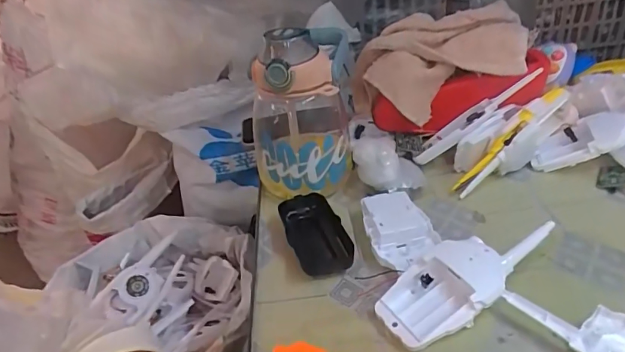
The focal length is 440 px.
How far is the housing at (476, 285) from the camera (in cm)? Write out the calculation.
Endpoints: (419, 349), (547, 221)
Physical size ~ 14.6 cm
Size in the image = sqrt((547 - 419)**2 + (349 - 221)**2) = 181 px
Distance = focal length * physical size / size in the image = 440 * 14.6 / 181 = 35.5 cm
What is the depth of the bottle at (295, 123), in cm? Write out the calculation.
Endpoints: (296, 28), (300, 195)
Physical size ~ 19.2 cm
Size in the image = sqrt((300 - 296)**2 + (195 - 28)**2) = 167 px
Distance = focal length * physical size / size in the image = 440 * 19.2 / 167 = 50.6 cm
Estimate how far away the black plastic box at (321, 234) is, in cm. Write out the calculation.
Endpoints: (295, 196), (337, 273)
Physical size ~ 8.8 cm
Size in the image = sqrt((337 - 295)**2 + (273 - 196)**2) = 88 px
Distance = focal length * physical size / size in the image = 440 * 8.8 / 88 = 44.0 cm
